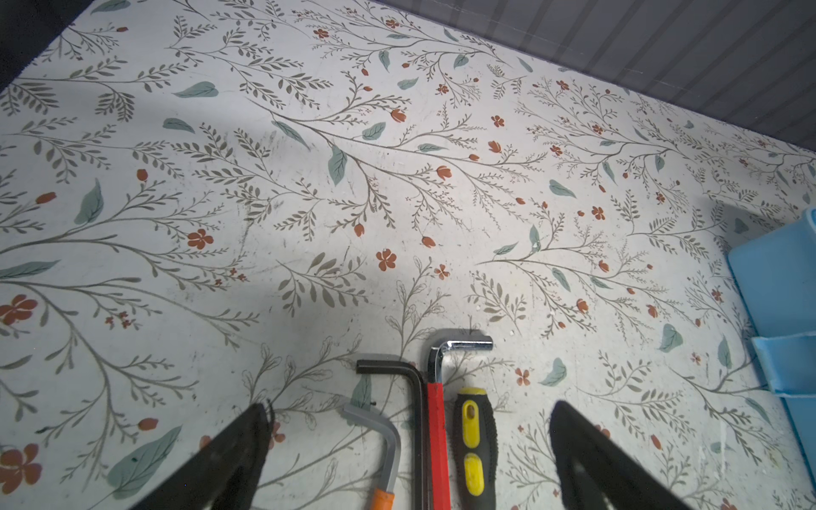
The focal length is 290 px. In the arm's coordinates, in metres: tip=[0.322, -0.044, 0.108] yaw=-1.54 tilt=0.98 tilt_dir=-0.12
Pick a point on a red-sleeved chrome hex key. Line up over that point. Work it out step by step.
Red-sleeved chrome hex key: pixel (437, 423)
Spot straight below the gripper: (373, 421)
Error right in the picture ≈ 0.039 m
Error up in the picture ≈ -0.001 m
Picture right, in the arm's axes = (cos(yaw), sin(yaw)) = (cos(-1.54), sin(-1.54)) = (0.031, -1.000)
Picture up, in the arm's axes = (-sin(yaw), cos(yaw)) = (1.000, 0.031)
Move = error right × picture right + error up × picture up = 0.039 × (0.031, -1.000) + (-0.001) × (1.000, 0.031) = (0.000, -0.039) m
Target = tip + move = (0.322, -0.044) + (0.000, -0.039) = (0.322, -0.083) m
Distance to move = √(0.000² + (-0.039)²) = 0.039 m
Already lined up (within 0.02 m)? 0.039 ≥ 0.02, so no
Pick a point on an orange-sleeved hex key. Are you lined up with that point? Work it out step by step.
Orange-sleeved hex key: pixel (388, 445)
Spot straight below the gripper: (373, 421)
Error right in the picture ≈ 0.011 m
Error up in the picture ≈ -0.012 m
Picture right, in the arm's axes = (cos(yaw), sin(yaw)) = (cos(-1.54), sin(-1.54)) = (0.031, -1.000)
Picture up, in the arm's axes = (-sin(yaw), cos(yaw)) = (1.000, 0.031)
Move = error right × picture right + error up × picture up = 0.011 × (0.031, -1.000) + (-0.012) × (1.000, 0.031) = (-0.012, -0.011) m
Target = tip + move = (0.322, -0.044) + (-0.012, -0.011) = (0.310, -0.055) m
Distance to move = √((-0.012)² + (-0.011)²) = 0.016 m
Lined up (within 0.02 m)? 0.016 < 0.02, so yes
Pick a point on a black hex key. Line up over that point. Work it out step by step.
Black hex key: pixel (418, 404)
Spot straight below the gripper: (373, 421)
Error right in the picture ≈ 0.029 m
Error up in the picture ≈ 0.009 m
Picture right, in the arm's axes = (cos(yaw), sin(yaw)) = (cos(-1.54), sin(-1.54)) = (0.031, -1.000)
Picture up, in the arm's axes = (-sin(yaw), cos(yaw)) = (1.000, 0.031)
Move = error right × picture right + error up × picture up = 0.029 × (0.031, -1.000) + 0.009 × (1.000, 0.031) = (0.010, -0.029) m
Target = tip + move = (0.322, -0.044) + (0.010, -0.029) = (0.332, -0.073) m
Distance to move = √(0.010² + (-0.029)²) = 0.031 m
Already lined up (within 0.02 m)? 0.031 ≥ 0.02, so no
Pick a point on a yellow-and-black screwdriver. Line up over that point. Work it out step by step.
Yellow-and-black screwdriver: pixel (474, 441)
Spot straight below the gripper: (373, 421)
Error right in the picture ≈ 0.058 m
Error up in the picture ≈ -0.010 m
Picture right, in the arm's axes = (cos(yaw), sin(yaw)) = (cos(-1.54), sin(-1.54)) = (0.031, -1.000)
Picture up, in the arm's axes = (-sin(yaw), cos(yaw)) = (1.000, 0.031)
Move = error right × picture right + error up × picture up = 0.058 × (0.031, -1.000) + (-0.010) × (1.000, 0.031) = (-0.008, -0.058) m
Target = tip + move = (0.322, -0.044) + (-0.008, -0.058) = (0.314, -0.102) m
Distance to move = √((-0.008)² + (-0.058)²) = 0.059 m
Already lined up (within 0.02 m)? 0.059 ≥ 0.02, so no
